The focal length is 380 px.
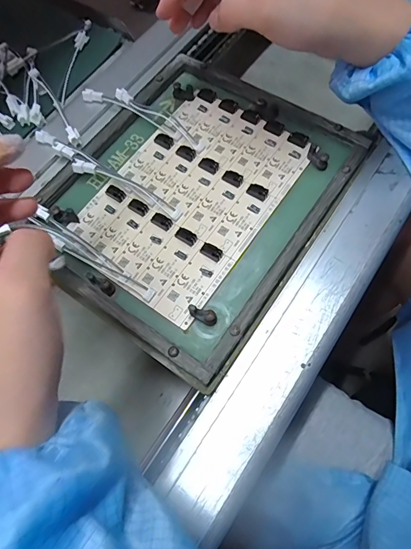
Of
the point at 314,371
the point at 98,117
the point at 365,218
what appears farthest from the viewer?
the point at 98,117

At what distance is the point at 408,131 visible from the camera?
291 mm

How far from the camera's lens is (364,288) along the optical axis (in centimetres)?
26.7

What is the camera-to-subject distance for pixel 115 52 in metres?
0.388

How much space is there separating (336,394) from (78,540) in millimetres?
382

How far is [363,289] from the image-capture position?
0.877ft

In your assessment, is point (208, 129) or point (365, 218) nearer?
point (365, 218)

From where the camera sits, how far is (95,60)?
1.263ft

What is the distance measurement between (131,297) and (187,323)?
4.6 cm

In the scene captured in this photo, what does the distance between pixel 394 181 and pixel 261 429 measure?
0.700 feet

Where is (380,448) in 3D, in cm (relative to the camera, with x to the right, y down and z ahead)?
(18.8, 18.7, 40.9)

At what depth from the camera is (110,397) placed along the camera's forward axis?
1.185 ft

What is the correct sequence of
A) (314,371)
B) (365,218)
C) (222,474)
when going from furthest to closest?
1. (365,218)
2. (314,371)
3. (222,474)

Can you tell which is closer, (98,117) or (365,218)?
(365,218)

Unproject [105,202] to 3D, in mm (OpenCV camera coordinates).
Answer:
(-82, -59, 314)

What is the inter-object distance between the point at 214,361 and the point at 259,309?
0.157 feet

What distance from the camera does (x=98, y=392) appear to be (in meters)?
0.359

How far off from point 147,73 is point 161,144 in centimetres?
8.1

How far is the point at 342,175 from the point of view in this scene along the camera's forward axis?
30.5cm

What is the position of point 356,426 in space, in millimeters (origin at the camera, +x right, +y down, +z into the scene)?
(168, 169, 425)

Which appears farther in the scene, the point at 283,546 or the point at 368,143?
the point at 283,546

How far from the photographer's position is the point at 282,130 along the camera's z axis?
0.334 meters

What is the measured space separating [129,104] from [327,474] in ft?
1.330
